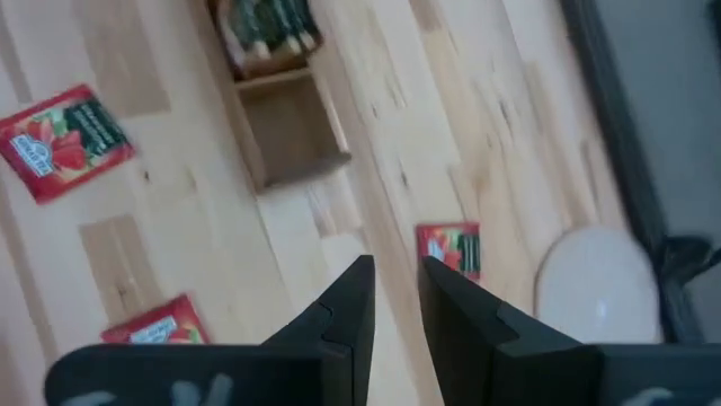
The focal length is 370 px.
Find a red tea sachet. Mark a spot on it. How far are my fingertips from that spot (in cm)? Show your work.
Where the fingertips would meet: pixel (397, 268), depth ≈ 10.9 cm
Red tea sachet: pixel (63, 141), depth ≈ 27.3 cm
Forward = object depth - fingertip depth = 27.3 - 10.9 = 16.4 cm
Right of the fingertips ≈ -23.6 cm
Down from the fingertips ≈ -6.7 cm
Total distance = √(forward² + right² + down²) = √(16.4² + (-23.6)² + (-6.7)²) = 29.5 cm
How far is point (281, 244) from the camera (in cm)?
32.7
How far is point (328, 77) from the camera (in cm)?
35.7
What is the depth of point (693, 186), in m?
0.569
